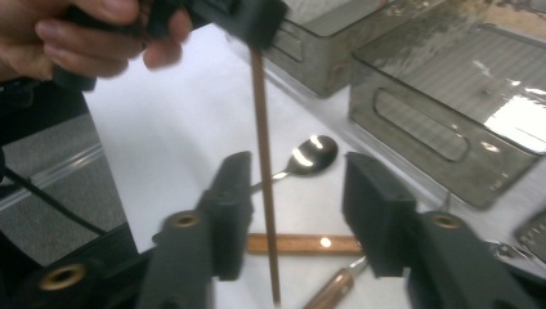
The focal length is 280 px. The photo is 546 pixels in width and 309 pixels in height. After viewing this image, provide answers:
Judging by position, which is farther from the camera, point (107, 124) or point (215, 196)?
point (107, 124)

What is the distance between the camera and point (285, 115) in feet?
1.036

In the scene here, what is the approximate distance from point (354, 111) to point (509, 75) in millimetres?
185

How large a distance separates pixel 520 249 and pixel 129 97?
43.1 cm

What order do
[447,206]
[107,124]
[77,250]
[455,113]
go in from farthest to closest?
[77,250] → [107,124] → [447,206] → [455,113]

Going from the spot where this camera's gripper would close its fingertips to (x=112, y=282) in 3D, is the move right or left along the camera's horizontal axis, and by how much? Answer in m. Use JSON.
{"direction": "left", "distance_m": 0.043}

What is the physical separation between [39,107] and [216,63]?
51.62 inches

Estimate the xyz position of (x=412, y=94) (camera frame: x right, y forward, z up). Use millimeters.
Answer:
(104, 208, 45)

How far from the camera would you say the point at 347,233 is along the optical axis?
0.224 m

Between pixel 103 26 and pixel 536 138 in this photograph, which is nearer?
pixel 103 26

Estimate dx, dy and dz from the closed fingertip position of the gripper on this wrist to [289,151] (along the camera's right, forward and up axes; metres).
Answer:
(0.008, 0.171, 0.010)

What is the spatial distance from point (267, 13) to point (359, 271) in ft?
0.584

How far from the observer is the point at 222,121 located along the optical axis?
32.1 cm

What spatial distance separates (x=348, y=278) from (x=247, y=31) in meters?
0.167

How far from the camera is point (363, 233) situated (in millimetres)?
86

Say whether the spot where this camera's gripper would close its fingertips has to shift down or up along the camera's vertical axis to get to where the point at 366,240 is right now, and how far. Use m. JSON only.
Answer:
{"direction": "down", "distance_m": 0.019}

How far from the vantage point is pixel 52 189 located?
46.38 inches

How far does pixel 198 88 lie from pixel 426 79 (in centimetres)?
27.6

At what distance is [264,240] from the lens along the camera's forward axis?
217 mm

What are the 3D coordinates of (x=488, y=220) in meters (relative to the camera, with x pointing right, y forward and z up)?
(0.167, 0.215, -0.051)

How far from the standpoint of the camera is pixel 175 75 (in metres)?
0.389

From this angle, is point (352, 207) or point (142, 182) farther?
point (142, 182)

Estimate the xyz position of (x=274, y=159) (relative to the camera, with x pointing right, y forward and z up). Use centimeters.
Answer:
(0.2, 27.9, -0.4)

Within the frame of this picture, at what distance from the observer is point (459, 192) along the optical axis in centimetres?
22.4

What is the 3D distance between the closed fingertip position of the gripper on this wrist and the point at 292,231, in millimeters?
131

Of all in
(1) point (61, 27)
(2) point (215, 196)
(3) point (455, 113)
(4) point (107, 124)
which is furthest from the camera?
(4) point (107, 124)

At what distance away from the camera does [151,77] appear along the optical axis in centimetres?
39.2
